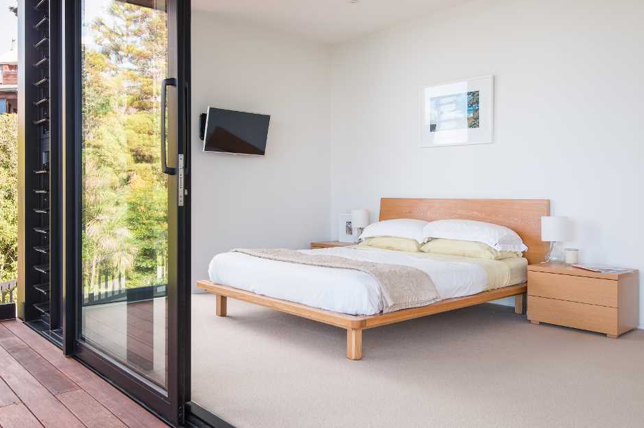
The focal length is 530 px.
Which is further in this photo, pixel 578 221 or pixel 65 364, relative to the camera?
pixel 578 221

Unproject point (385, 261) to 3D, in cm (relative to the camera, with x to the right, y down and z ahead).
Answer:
(49, 37, 419)

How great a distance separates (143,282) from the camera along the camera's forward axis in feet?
7.96

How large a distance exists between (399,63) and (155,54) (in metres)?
3.83

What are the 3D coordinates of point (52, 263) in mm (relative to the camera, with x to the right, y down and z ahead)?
(-1708, 314, 3277)

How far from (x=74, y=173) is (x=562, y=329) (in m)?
3.55

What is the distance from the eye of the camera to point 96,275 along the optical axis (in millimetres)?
2797

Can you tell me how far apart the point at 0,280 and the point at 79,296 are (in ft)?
7.11

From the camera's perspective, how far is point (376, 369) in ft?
9.99

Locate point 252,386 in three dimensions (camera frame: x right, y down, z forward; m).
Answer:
(-0.35, 0.87, 2.70)

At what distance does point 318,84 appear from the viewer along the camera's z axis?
20.9 feet

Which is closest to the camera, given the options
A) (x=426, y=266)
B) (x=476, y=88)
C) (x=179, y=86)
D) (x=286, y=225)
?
(x=179, y=86)

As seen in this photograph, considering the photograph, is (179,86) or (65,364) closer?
(179,86)

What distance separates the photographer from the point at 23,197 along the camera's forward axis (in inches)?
147

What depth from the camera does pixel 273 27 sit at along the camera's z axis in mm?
5777

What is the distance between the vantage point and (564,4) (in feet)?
14.7

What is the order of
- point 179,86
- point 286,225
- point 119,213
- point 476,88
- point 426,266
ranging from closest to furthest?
point 179,86 < point 119,213 < point 426,266 < point 476,88 < point 286,225

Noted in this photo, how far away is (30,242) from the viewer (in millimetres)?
3745

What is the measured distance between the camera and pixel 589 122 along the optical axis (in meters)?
4.37

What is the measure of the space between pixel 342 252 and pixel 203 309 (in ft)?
4.25

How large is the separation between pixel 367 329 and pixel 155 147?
227cm

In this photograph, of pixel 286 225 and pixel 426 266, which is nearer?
pixel 426 266

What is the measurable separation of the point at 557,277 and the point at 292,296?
6.54ft
